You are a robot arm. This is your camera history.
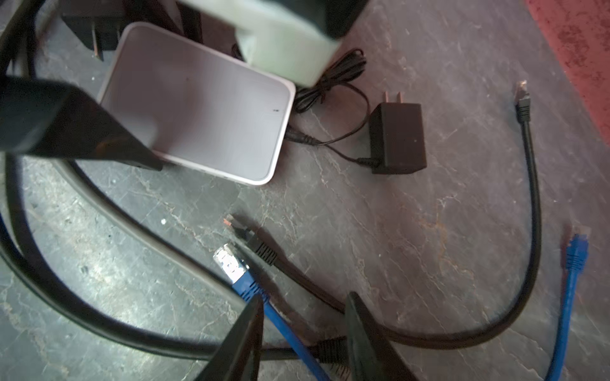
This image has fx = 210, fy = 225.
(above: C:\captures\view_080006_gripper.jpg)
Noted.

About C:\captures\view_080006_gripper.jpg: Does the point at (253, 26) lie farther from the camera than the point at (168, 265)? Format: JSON {"result": false}
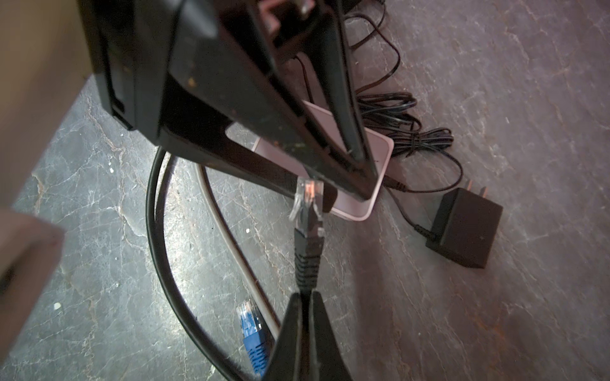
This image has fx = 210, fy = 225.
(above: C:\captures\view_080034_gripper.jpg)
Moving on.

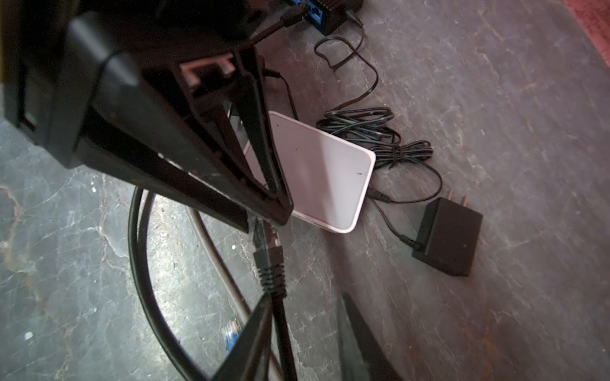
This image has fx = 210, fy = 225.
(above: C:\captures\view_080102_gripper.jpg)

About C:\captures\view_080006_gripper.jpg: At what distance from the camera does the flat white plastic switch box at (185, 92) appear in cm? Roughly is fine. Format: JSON {"result_cm": 13}
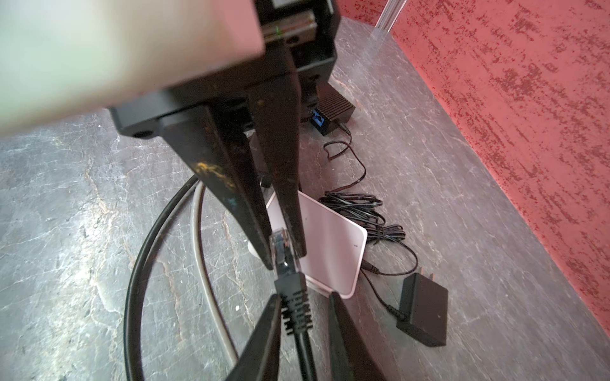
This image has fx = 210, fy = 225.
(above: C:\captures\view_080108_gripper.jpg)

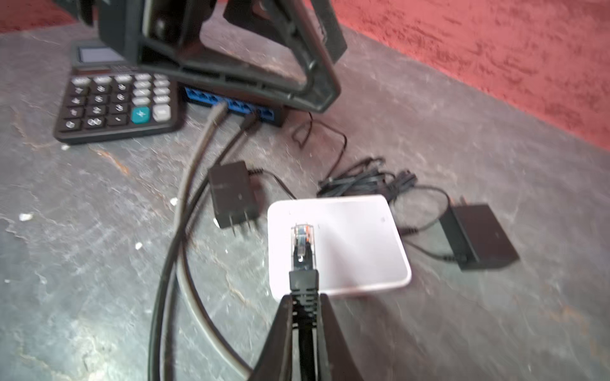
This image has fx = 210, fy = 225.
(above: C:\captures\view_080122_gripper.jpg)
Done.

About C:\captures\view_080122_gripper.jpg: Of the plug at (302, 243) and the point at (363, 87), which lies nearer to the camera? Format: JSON {"result": "plug at (302, 243)"}
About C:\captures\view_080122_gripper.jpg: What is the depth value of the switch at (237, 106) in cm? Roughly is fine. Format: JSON {"result_cm": 27}
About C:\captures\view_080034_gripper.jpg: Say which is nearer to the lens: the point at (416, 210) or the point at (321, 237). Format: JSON {"result": "point at (321, 237)"}
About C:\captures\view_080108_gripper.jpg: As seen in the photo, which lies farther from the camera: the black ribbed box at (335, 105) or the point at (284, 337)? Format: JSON {"result": "black ribbed box at (335, 105)"}
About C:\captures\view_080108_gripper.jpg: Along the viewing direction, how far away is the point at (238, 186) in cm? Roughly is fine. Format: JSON {"result_cm": 9}
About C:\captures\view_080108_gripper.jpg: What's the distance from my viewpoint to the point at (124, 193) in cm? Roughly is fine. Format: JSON {"result_cm": 19}
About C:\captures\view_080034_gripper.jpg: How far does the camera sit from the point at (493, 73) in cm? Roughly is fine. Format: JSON {"result_cm": 23}
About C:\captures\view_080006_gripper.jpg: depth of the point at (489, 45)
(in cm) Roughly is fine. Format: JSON {"result_cm": 25}
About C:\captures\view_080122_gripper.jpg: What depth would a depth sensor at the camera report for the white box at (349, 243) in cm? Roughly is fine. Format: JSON {"result_cm": 17}
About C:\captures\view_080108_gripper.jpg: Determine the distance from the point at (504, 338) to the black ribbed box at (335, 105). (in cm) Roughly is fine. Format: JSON {"result_cm": 33}
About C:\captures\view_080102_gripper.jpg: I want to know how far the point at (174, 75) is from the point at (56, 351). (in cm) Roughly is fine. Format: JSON {"result_cm": 21}
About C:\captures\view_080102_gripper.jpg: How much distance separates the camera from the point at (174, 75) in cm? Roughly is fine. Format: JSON {"result_cm": 6}
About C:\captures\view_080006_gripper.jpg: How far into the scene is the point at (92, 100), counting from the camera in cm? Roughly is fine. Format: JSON {"result_cm": 7}
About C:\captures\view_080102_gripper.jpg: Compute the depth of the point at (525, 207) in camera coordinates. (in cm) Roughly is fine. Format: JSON {"result_cm": 21}
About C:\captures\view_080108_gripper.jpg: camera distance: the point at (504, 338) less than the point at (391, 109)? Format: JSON {"result": true}
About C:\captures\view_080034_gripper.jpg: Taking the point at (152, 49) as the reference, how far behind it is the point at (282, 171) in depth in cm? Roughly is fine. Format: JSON {"result_cm": 4}
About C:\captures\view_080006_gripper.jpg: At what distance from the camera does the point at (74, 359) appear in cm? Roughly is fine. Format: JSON {"result_cm": 12}
